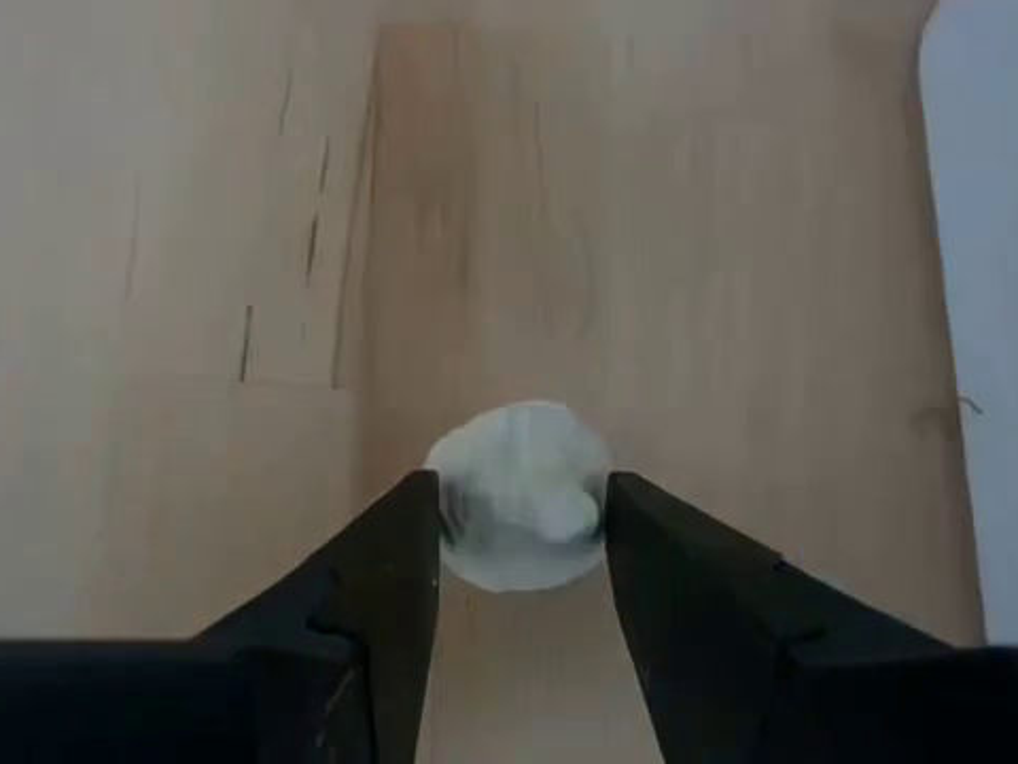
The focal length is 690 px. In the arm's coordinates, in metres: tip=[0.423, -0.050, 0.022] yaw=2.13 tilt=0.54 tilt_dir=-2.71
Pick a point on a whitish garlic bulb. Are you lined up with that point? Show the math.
Whitish garlic bulb: pixel (518, 493)
Where the gripper would land: (532, 508)
Error right in the image ≈ -0.002 m
Error up in the image ≈ 0.002 m
Image right, in the arm's axes = (cos(yaw), sin(yaw)) = (cos(2.13), sin(2.13)) = (-0.531, 0.848)
Image up, in the arm's axes = (-sin(yaw), cos(yaw)) = (-0.848, -0.531)
Move = error right · image right + error up · image up = -0.002 · (-0.531, 0.848) + 0.002 · (-0.848, -0.531) = (-0.001, -0.003) m
Target = tip + move = (0.423, -0.050) + (-0.001, -0.003) = (0.422, -0.053) m
Distance to move = √((-0.001)² + (-0.003)²) = 0.003 m
Lined up (within 0.02 m)? 0.003 < 0.02, so yes
